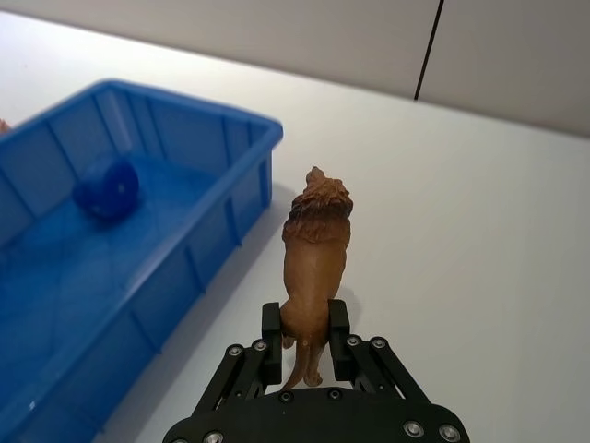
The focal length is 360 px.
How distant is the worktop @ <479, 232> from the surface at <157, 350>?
about 25.6 centimeters
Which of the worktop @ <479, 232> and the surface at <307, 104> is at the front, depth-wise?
the worktop @ <479, 232>
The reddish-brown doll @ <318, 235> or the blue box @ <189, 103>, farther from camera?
the blue box
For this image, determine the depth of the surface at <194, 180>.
about 32.9 centimeters
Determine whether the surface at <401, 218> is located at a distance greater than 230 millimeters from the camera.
yes
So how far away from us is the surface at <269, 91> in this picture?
about 45.5 centimeters
